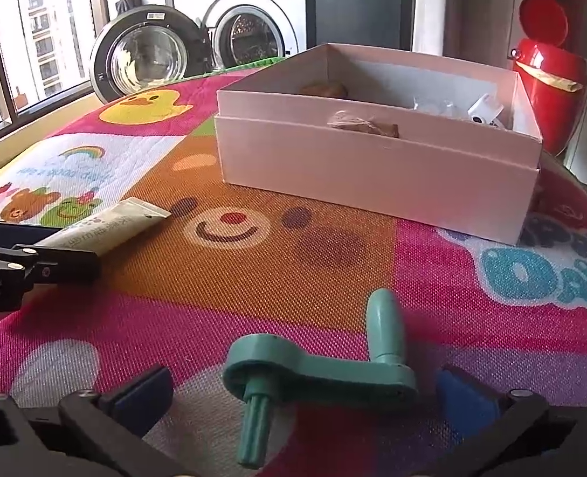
What's the depth to the surface at 88,277 (centimeters)?
Answer:
The camera is 19.5 cm from the surface at 88,277.
Give the 3D distance separating the surface at 333,425 and the surface at 91,192. Answer in centimeters.
Answer:
Estimated: 25.6 cm.
In three-dimensional space, how far apart are the surface at 88,277 and the surface at 329,420 (centimeters)?
Answer:
Roughly 14.5 cm in a straight line.
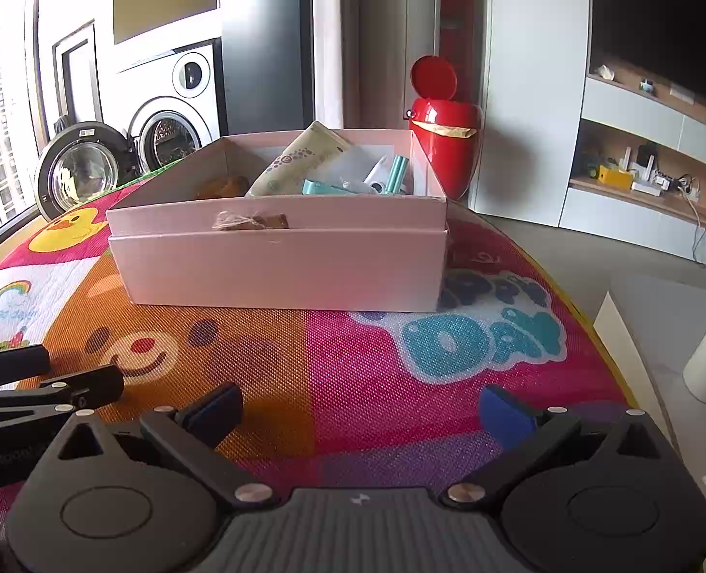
What's the depth to the surface at 608,83 (centimeters)?
Answer:
The camera is 107.1 cm from the surface at 608,83.
Give the 3D distance separating the surface at 297,376 and the surface at 207,90. Answer in centimeters.
Answer:
Estimated: 131.3 cm.
In three-dimensional space, how far apart are the surface at 240,78 and the surface at 515,101 (centimeters)?
Answer:
Roughly 109.3 cm in a straight line.
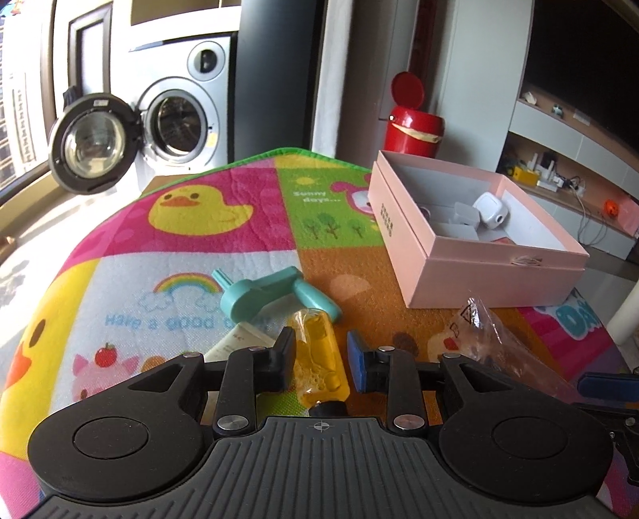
What's the depth to the surface at 170,271 (centimeters)?
Answer:
The camera is 22.7 cm from the surface at 170,271.
Give the 3D distance separating the surface at 308,280 and the surface at 514,157. Answer in centimeters.
Answer:
Estimated: 205.5 cm.
In three-dimensional space, how far apart are the surface at 114,222 and the surface at 170,271 (centimeters)?
Answer:
Roughly 13.6 cm in a straight line.
